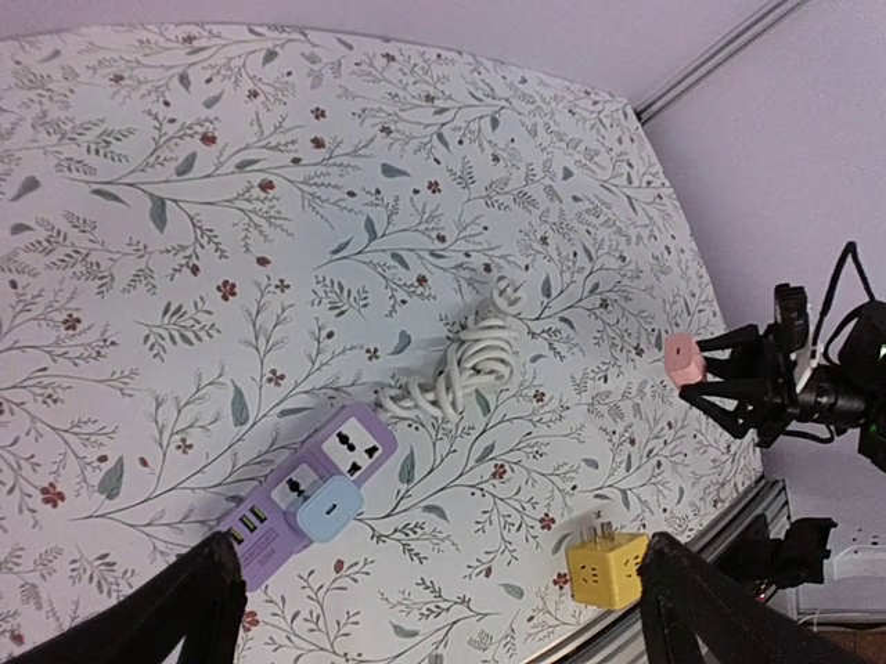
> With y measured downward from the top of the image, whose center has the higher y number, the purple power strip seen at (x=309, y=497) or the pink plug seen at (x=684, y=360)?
The purple power strip
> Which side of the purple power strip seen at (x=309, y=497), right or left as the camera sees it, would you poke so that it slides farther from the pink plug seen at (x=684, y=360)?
Right
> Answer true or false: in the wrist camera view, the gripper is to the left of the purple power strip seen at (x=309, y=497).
False
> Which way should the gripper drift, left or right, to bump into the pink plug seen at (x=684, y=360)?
Right
